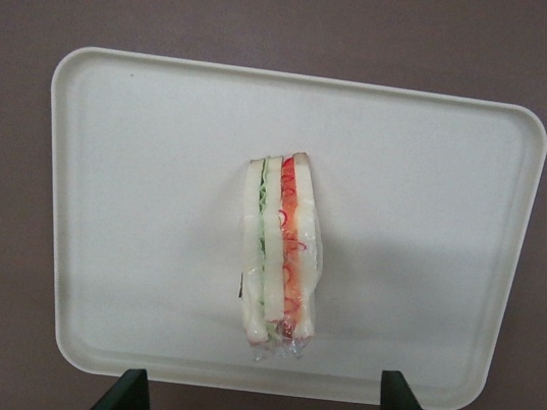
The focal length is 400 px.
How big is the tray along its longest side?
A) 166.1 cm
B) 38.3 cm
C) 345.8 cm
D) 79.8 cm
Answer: B) 38.3 cm
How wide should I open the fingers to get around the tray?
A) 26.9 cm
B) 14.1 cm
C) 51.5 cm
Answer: A) 26.9 cm
